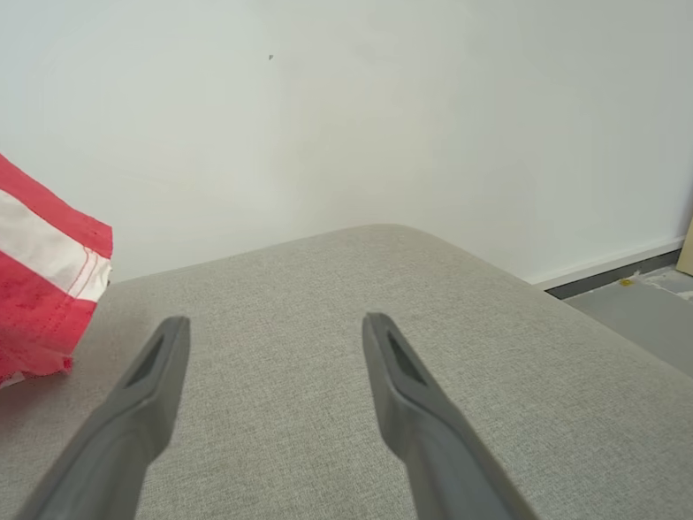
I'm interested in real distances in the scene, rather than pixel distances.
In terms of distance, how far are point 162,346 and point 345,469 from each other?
16.1 centimetres

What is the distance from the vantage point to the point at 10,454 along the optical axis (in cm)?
21.9

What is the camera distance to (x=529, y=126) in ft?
2.575

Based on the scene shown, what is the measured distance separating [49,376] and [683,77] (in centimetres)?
109.6

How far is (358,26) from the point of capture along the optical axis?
2.063ft

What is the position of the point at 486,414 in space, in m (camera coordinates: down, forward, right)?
(0.089, 0.252, 0.081)

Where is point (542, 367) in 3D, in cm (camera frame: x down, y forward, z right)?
(7.0, 29.0, 12.6)

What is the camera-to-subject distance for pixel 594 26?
0.771 m

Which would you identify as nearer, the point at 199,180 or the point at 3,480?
the point at 3,480

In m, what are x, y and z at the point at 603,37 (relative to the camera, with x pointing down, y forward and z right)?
(-0.353, 0.784, 0.408)

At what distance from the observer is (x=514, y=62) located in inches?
29.05

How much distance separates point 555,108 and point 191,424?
784 mm

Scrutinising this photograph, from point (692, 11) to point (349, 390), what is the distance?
960mm

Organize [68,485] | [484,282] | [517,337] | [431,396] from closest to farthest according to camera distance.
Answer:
[68,485] < [431,396] < [517,337] < [484,282]

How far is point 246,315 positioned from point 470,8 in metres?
0.576

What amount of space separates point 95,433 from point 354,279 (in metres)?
0.346

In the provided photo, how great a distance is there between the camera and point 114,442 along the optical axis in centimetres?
6.7

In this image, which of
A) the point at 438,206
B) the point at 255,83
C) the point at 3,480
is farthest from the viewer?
the point at 438,206

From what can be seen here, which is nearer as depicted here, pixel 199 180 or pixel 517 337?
pixel 517 337

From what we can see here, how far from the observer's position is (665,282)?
102.2cm

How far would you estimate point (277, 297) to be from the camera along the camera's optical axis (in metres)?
0.381

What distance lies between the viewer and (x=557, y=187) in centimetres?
85.3
